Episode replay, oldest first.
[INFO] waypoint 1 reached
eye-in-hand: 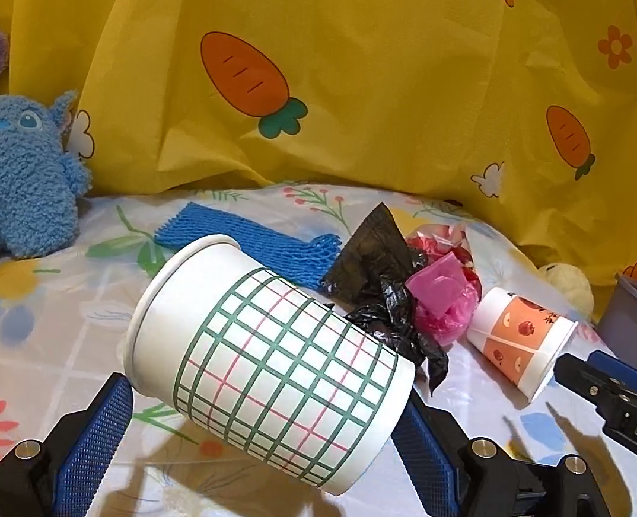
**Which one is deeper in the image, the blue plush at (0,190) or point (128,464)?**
the blue plush at (0,190)

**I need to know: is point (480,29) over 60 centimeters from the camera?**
no

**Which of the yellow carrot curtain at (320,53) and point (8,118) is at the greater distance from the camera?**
the yellow carrot curtain at (320,53)

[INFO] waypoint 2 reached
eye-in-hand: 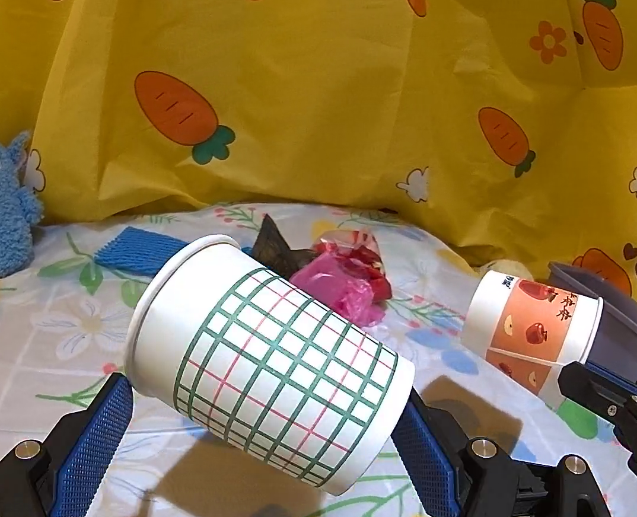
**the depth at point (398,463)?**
20.2 centimeters

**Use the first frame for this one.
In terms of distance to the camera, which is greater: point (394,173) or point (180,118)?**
point (394,173)

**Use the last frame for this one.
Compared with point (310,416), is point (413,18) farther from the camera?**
yes

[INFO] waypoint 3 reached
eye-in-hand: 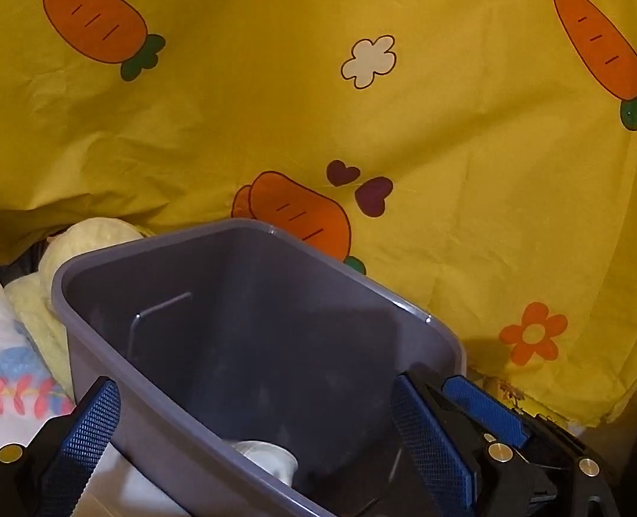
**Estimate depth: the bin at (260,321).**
35.9 centimeters

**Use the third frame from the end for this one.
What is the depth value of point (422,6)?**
32.6 centimeters

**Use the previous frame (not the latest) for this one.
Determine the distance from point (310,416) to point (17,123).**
49.6 centimeters

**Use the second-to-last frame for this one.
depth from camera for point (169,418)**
20.0 centimeters

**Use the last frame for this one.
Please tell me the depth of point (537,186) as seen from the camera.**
32.4 centimeters

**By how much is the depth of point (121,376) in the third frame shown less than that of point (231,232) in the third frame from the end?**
21.5 centimeters

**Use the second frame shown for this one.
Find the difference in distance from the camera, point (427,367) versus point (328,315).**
19.3 centimeters

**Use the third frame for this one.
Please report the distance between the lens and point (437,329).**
30.1 centimeters

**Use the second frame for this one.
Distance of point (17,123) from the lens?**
32.1 centimeters

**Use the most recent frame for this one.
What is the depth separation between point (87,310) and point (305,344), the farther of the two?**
16.2 centimeters

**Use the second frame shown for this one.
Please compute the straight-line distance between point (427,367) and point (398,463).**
11.0 centimeters

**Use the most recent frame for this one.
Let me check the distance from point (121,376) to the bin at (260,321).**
23.6 centimeters

